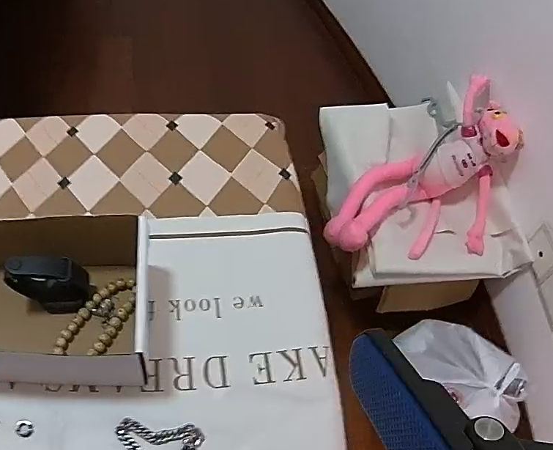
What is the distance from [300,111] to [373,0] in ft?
1.404

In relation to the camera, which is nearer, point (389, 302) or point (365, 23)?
point (389, 302)

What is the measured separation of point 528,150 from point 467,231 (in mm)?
195

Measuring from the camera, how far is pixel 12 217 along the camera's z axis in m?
0.401

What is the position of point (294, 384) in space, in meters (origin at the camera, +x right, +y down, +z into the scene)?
(0.019, 0.129, 0.356)

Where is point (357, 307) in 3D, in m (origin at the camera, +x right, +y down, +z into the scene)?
(0.173, 0.169, 0.923)

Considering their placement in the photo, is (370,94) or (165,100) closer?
(165,100)

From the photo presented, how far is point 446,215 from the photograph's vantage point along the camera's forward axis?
0.855 metres

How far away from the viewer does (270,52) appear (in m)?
1.478

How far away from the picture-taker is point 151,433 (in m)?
0.309

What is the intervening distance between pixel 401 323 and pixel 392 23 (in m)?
0.807

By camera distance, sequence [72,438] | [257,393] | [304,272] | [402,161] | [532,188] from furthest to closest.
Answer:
1. [402,161]
2. [532,188]
3. [304,272]
4. [257,393]
5. [72,438]

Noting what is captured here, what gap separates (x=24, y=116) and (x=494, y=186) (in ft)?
3.943

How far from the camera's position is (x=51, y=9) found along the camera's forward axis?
151.5cm

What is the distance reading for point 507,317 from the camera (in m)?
0.830

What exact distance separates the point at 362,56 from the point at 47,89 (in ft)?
3.308

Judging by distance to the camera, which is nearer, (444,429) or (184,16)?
(444,429)

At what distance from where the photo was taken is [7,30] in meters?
1.387

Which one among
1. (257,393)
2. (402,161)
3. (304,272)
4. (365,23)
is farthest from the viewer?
(365,23)

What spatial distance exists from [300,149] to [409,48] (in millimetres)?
409

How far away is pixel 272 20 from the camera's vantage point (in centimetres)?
163.4

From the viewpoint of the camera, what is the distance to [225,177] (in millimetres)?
479

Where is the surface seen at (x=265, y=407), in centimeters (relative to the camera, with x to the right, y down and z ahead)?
(-0.3, 14.4, 34.0)
